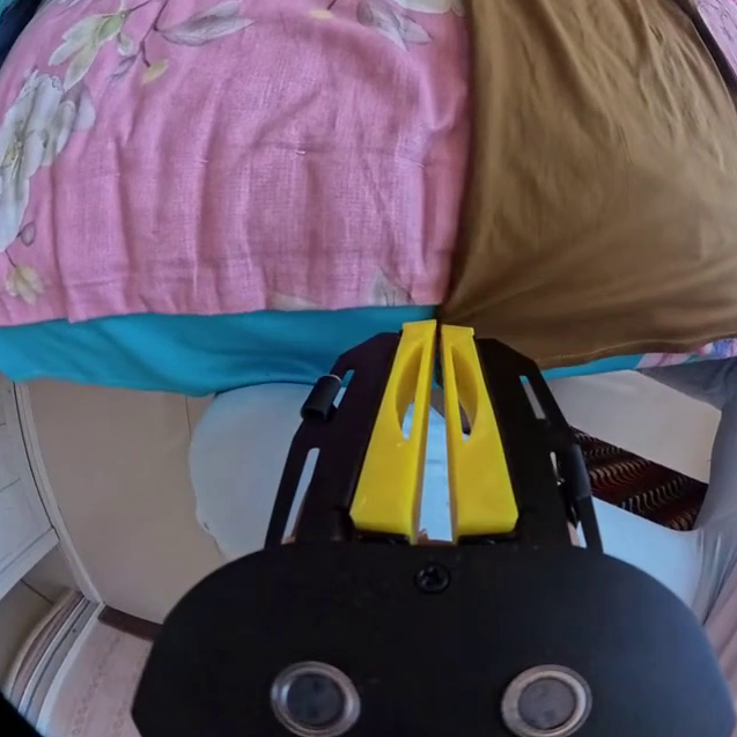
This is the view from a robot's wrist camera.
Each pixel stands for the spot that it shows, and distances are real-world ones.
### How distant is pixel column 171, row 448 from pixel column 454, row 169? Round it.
84 cm

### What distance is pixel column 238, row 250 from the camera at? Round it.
14 cm

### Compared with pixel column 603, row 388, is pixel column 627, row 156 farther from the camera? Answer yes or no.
No

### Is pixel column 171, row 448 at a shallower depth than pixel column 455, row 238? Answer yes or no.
No

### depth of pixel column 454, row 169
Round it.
14 cm

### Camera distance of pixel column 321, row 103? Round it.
12 cm

